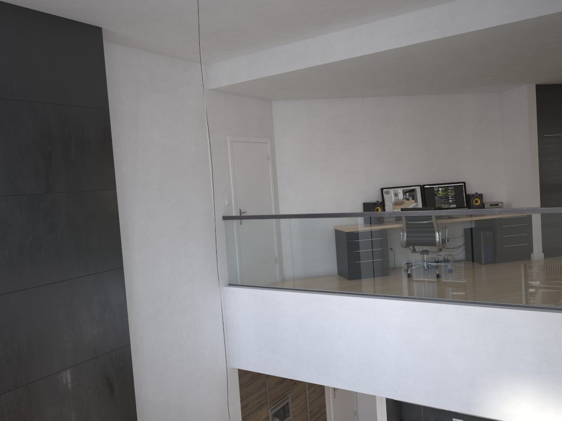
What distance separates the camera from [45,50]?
157 inches

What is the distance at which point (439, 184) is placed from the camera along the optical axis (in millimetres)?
7701

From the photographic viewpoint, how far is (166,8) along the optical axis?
4079 millimetres

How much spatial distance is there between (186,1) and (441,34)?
2.31m

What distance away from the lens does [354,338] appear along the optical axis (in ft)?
17.2

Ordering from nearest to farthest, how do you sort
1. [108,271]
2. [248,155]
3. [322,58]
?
[108,271]
[322,58]
[248,155]

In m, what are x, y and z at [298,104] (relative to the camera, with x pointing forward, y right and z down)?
(7.32, 0.27, -1.60)

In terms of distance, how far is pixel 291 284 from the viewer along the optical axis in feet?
18.9

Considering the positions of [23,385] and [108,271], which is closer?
[23,385]

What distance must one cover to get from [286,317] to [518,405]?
99.1 inches

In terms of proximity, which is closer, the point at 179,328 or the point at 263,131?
the point at 179,328

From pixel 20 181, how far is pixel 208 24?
2.17 m

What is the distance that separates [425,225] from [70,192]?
330 centimetres

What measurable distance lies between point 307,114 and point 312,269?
9.08 ft

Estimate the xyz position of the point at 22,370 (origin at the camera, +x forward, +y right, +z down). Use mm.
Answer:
(3750, -1990, 1237)

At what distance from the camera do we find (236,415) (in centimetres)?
636

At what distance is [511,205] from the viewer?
26.1 feet

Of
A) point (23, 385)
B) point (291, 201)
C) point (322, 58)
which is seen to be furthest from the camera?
point (291, 201)

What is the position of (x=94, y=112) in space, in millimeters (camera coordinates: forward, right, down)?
(4340, -1662, -879)

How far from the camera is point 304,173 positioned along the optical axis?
738 cm

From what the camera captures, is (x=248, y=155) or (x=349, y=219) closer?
(x=349, y=219)

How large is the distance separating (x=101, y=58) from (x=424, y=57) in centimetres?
328

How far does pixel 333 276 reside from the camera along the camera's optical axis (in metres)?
5.44
